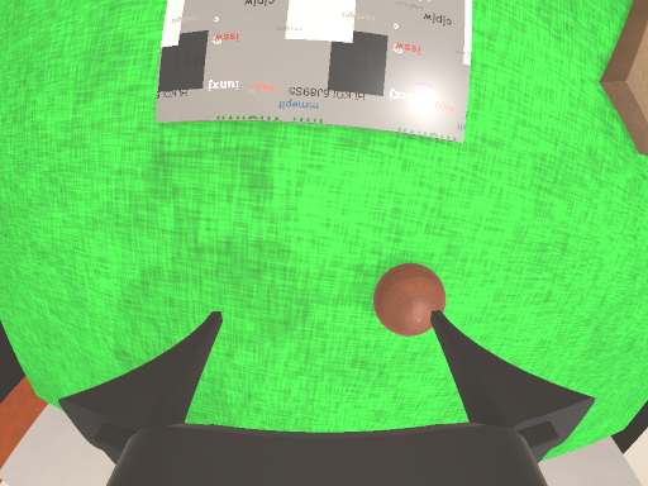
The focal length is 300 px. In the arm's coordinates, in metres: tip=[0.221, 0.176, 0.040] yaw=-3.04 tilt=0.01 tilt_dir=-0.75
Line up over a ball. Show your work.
Ball: pixel (408, 299)
Going straight down, the gripper lands at: (327, 249)
Error right in the image ≈ 0.038 m
Error up in the image ≈ -0.011 m
Image right, in the arm's axes = (cos(yaw), sin(yaw)) = (cos(-3.04), sin(-3.04)) = (-0.995, -0.101)
Image up, in the arm's axes = (-sin(yaw), cos(yaw)) = (0.101, -0.995)
Move = error right · image right + error up · image up = 0.038 · (-0.995, -0.101) + (-0.011) · (0.101, -0.995) = (-0.039, 0.007) m
Goal = tip + move = (0.221, 0.176) + (-0.039, 0.007) = (0.182, 0.183) m
Distance to move = √((-0.039)² + 0.007²) = 0.040 m
Lined up to begin with (within 0.02 m)? 0.040 ≥ 0.02, so no
